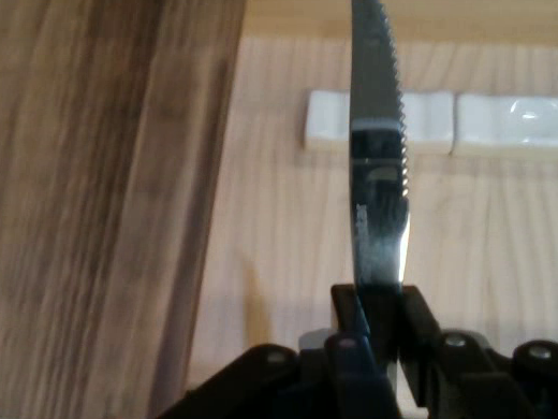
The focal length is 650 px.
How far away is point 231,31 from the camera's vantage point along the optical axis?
0.40 meters

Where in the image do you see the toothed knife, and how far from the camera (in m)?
[378,157], 0.168 m

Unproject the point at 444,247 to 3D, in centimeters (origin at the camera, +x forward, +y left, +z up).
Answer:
(46.0, -11.6, -2.7)

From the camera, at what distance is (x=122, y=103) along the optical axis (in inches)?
15.54

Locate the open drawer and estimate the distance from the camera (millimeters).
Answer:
(281, 231), 473 millimeters

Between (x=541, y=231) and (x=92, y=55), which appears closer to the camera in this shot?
(x=92, y=55)

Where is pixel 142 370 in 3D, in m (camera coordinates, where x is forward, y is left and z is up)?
(0.339, 0.072, -0.084)

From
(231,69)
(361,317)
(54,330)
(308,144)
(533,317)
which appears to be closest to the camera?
(361,317)

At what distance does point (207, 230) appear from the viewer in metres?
0.37

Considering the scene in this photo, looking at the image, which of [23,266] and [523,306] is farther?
[523,306]

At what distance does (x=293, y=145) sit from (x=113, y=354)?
22.1 cm

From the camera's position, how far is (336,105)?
18.98 inches

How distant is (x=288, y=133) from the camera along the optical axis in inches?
19.67

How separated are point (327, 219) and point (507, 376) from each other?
0.36m

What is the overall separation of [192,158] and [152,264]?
67mm

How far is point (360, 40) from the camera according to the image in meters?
0.17

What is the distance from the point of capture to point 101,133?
1.276 feet

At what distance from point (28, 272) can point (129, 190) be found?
0.237 feet

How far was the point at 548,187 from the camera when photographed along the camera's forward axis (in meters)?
0.47
